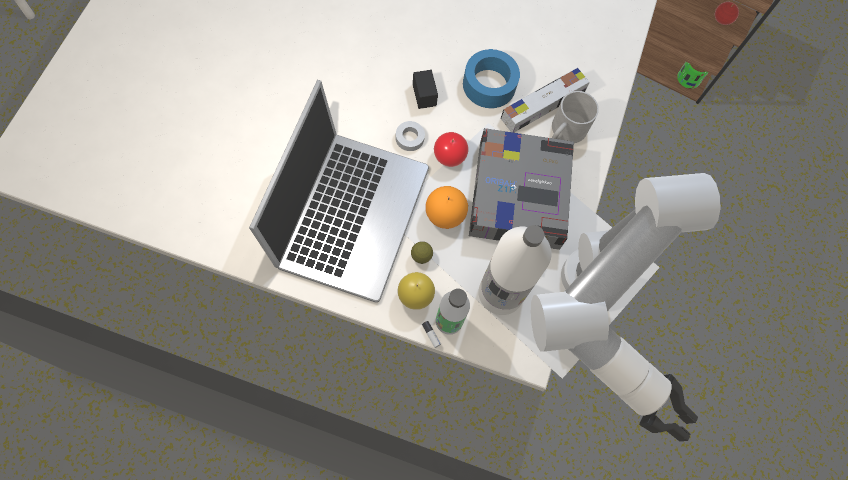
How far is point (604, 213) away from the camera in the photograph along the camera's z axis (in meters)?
2.292

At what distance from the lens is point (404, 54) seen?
154.8 cm

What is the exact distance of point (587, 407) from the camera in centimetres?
207.0

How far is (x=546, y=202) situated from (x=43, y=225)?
1.597 m

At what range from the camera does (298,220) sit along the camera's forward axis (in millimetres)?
1381

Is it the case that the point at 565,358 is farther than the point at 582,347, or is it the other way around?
the point at 565,358

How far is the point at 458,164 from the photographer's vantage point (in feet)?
4.690

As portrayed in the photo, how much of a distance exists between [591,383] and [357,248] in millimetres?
1034

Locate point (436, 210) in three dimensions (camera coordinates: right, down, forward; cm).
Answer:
(2.4, -5.6, 135.0)

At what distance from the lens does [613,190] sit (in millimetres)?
2323

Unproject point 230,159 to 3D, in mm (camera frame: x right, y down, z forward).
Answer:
(-388, -162, 1435)

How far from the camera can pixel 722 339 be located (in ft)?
7.110

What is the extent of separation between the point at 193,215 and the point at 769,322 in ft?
5.700

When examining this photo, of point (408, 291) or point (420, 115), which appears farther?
point (420, 115)

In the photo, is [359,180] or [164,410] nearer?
[359,180]

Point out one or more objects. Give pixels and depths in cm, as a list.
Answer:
- bottle [514, 269]: 113.1 cm

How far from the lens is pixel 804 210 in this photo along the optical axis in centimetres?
234.0

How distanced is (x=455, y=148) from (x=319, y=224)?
304mm
